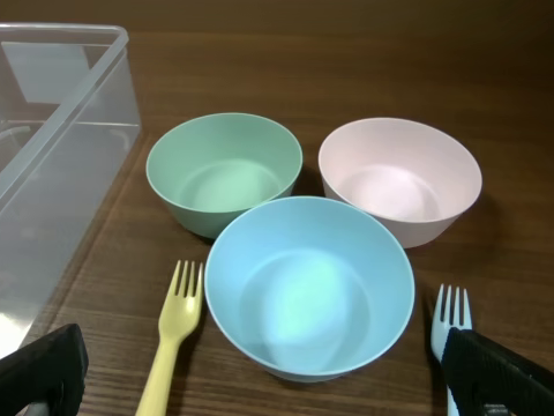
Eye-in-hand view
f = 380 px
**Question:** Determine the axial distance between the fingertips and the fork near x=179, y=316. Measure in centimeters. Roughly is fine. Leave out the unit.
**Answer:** 12

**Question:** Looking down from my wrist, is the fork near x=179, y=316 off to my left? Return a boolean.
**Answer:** true

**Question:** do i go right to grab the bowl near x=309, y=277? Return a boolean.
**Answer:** true

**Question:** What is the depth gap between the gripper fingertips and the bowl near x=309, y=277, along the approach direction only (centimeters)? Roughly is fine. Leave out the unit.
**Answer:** 15

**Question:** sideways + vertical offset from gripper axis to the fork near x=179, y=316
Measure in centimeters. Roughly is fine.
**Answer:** left 6, then down 9

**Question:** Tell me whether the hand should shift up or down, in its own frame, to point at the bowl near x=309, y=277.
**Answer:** down

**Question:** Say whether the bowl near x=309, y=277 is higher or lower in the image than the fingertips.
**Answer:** higher

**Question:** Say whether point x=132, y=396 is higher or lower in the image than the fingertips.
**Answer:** lower

